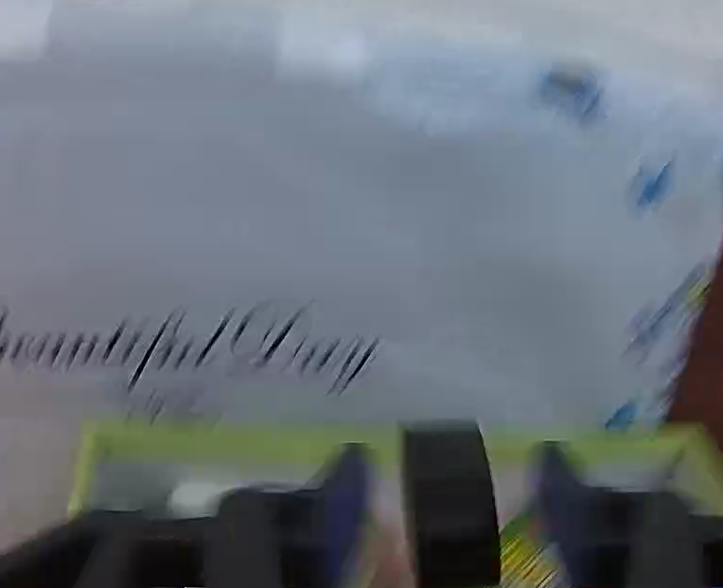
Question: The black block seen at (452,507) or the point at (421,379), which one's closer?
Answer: black block seen at (452,507)

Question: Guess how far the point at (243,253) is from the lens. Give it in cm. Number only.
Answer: 25.0

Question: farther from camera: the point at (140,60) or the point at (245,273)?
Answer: point at (245,273)

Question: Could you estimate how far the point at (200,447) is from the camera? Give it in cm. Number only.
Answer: 27.8

